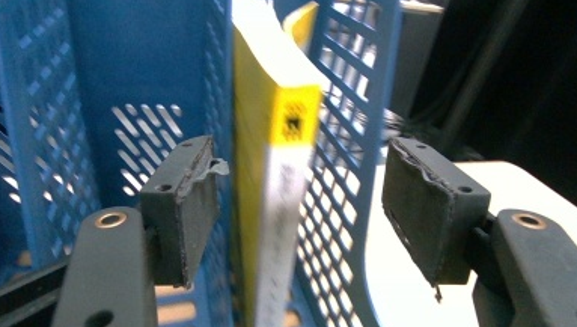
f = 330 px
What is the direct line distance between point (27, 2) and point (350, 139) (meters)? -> roughly 0.173 metres
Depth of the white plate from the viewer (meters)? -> I'd need a view that shows the white plate, and this one doesn't.
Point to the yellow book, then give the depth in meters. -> (274, 172), 0.105 metres
